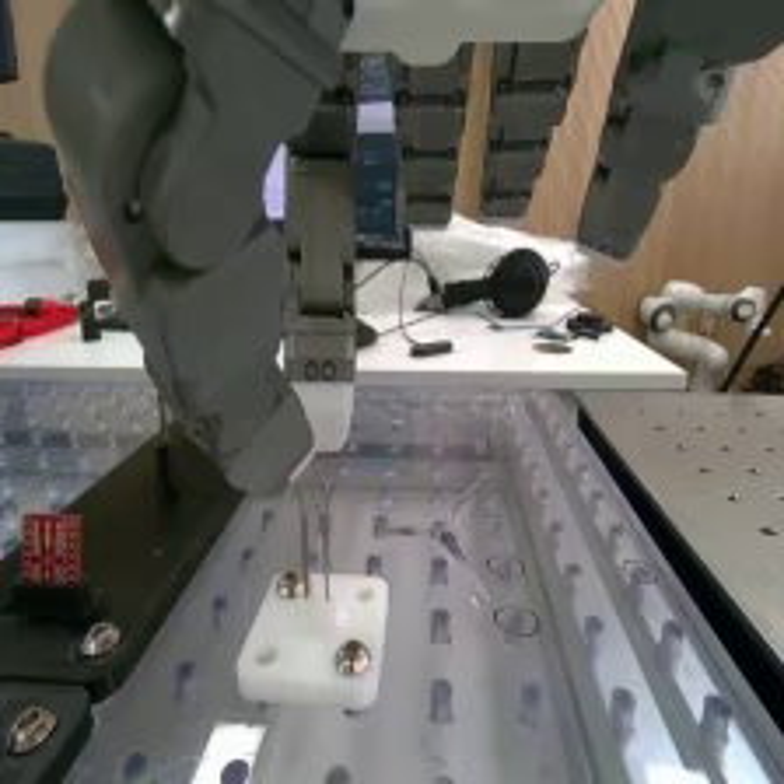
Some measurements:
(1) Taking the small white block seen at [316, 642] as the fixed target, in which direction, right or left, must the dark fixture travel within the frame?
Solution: right
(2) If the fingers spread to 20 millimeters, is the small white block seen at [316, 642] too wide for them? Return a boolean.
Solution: true
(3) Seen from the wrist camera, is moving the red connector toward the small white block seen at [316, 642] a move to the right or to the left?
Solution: right
